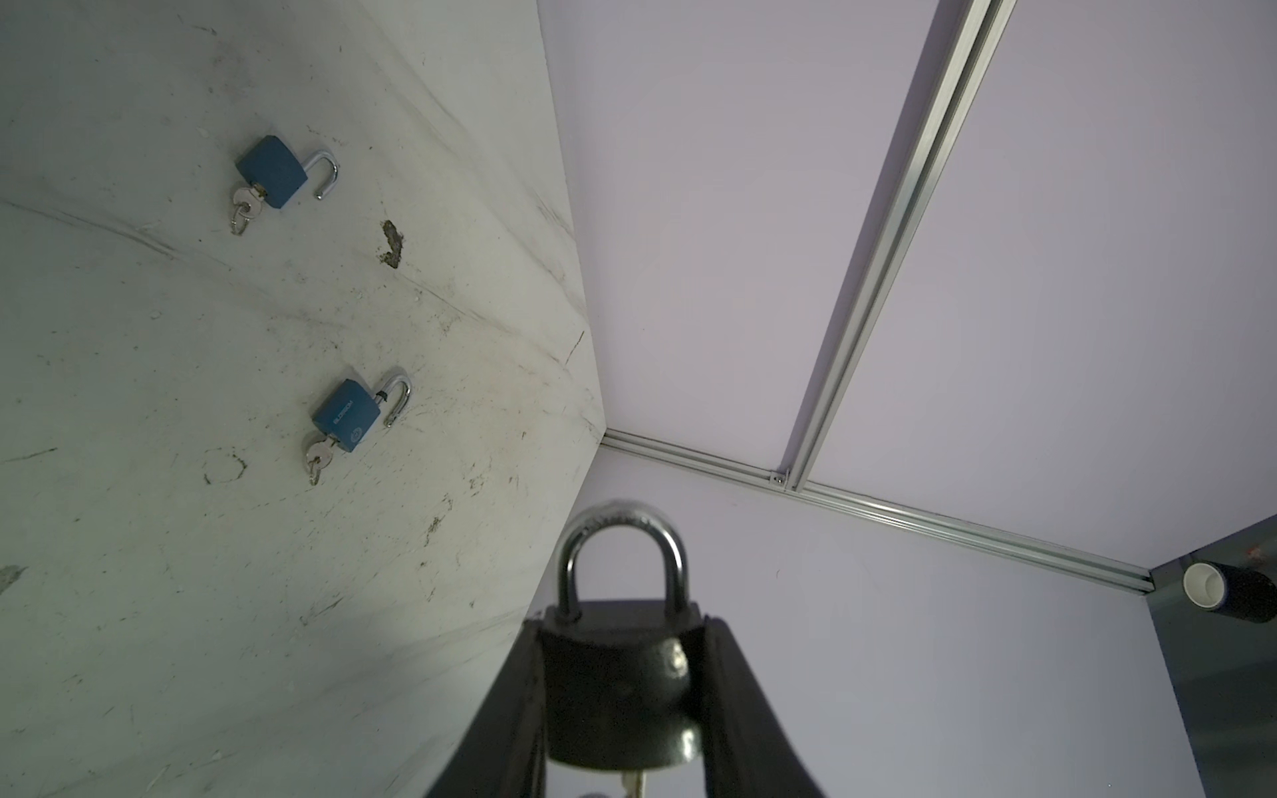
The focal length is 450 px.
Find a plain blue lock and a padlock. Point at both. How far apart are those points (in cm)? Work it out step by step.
Plain blue lock: at (273, 170), depth ≈ 23.8 cm
Padlock: at (622, 650), depth ≈ 8.5 cm
Offset in the image plane ≈ 24.3 cm
Depth offset = 23.8 − 8.5 = 15.3 cm
Distance = √(offset in the image plane² + depth offset²) = √(24.3² + 15.3²) = 28.7 cm
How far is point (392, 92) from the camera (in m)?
0.306
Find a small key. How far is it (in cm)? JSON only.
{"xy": [321, 450], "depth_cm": 30.7}
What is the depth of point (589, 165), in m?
0.557
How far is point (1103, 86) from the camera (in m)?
0.352
